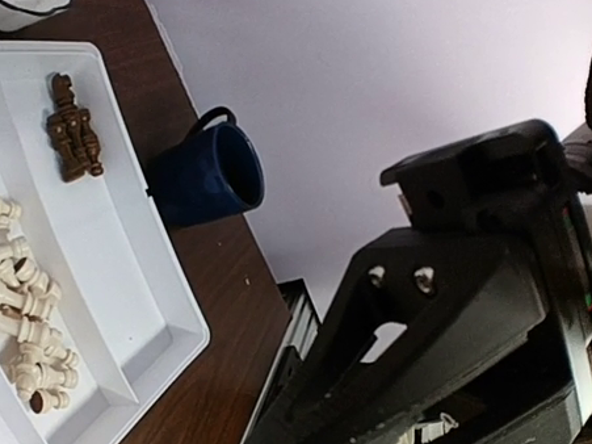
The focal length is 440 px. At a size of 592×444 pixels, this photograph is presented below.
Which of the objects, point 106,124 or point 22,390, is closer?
point 22,390

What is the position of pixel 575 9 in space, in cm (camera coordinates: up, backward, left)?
(27.3, -43.7, -34.6)

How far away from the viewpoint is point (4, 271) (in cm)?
22.7

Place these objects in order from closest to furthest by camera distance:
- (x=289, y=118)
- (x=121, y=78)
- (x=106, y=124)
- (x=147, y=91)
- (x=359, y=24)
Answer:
(x=106, y=124), (x=121, y=78), (x=147, y=91), (x=359, y=24), (x=289, y=118)

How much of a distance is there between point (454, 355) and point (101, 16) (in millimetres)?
465

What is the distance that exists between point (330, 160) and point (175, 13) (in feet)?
0.96

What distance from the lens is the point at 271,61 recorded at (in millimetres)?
550

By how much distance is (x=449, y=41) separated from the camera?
49.4 cm

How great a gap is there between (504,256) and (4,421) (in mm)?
271

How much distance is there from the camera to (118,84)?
16.10 inches

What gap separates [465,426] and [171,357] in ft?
0.95

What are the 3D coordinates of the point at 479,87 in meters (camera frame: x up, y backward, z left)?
(0.173, -0.509, -0.230)

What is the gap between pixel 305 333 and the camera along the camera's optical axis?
659 millimetres

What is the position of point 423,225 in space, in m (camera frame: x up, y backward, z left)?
(-0.001, -0.136, -0.040)

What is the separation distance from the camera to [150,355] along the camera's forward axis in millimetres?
345

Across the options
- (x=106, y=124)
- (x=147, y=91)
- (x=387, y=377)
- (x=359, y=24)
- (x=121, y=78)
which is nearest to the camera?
(x=387, y=377)

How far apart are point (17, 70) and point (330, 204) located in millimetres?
437

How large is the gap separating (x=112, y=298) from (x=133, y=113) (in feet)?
0.65

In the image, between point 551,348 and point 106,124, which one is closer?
point 551,348

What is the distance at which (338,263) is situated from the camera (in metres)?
0.66

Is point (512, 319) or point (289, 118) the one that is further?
point (289, 118)

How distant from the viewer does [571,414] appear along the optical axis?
96 mm

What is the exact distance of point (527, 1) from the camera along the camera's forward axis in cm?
44.9
